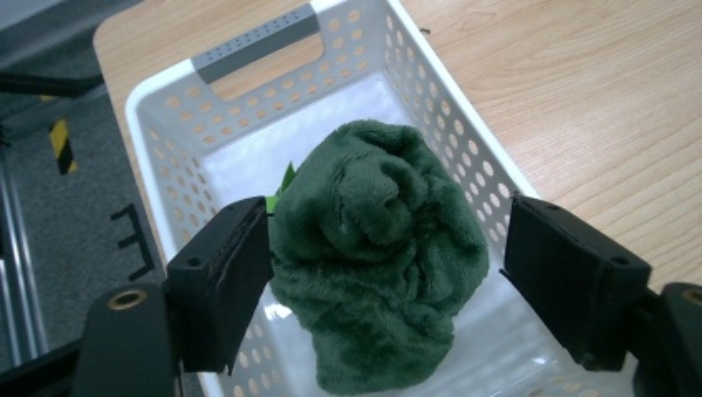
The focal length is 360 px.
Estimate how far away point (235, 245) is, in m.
0.077
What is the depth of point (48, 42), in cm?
114.8
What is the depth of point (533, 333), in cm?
21.4
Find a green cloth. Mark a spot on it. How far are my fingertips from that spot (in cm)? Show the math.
Where the fingertips would meet: at (381, 222), depth ~ 11.4 cm
Green cloth: at (378, 248), depth ~ 15.8 cm
Forward = object depth - fingertip depth = 15.8 - 11.4 = 4.4 cm
Right of the fingertips ~ 0.2 cm
Down from the fingertips ~ 1.5 cm
Straight-line distance = sqrt(forward**2 + right**2 + down**2) = sqrt(4.4**2 + 0.2**2 + 1.5**2) = 4.7 cm
